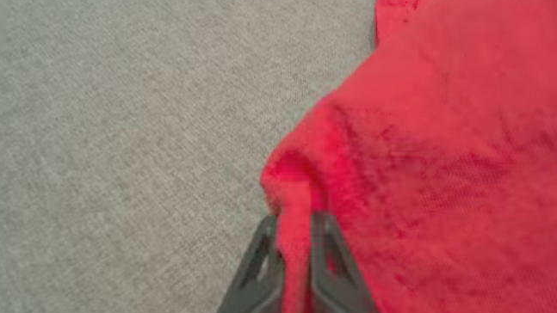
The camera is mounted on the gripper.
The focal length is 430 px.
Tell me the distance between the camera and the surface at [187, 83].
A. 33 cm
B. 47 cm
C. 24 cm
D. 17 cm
D.
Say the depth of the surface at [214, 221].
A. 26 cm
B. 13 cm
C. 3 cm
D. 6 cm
B.
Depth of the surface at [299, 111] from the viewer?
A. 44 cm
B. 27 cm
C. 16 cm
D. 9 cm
C.
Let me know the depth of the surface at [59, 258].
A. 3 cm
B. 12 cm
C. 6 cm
B.
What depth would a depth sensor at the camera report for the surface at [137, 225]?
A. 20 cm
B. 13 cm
B.
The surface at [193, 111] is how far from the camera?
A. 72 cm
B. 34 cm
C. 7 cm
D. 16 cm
D.
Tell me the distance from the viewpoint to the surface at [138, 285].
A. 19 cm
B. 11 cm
B.
